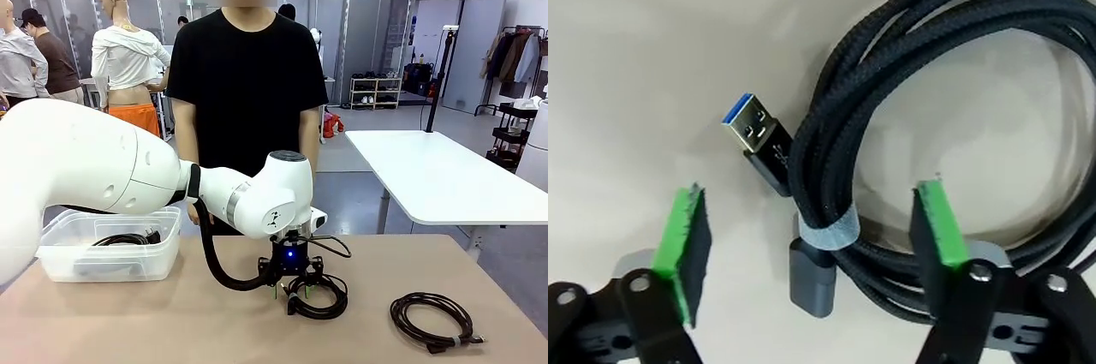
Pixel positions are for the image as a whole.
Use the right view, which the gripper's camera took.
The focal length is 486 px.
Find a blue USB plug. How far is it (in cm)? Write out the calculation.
Pixel: (753, 132)
Edges: (749, 160), (786, 129)
Size in pixels = sqrt((786 - 749)^2 + (160 - 129)^2) = 48 px
Physical size ≈ 1.4 cm
Depth = focal length * physical size / size in pixels = 486 * 1.4 / 48 = 14.2 cm
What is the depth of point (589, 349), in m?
0.10
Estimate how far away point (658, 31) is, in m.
0.14
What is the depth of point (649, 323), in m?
0.09
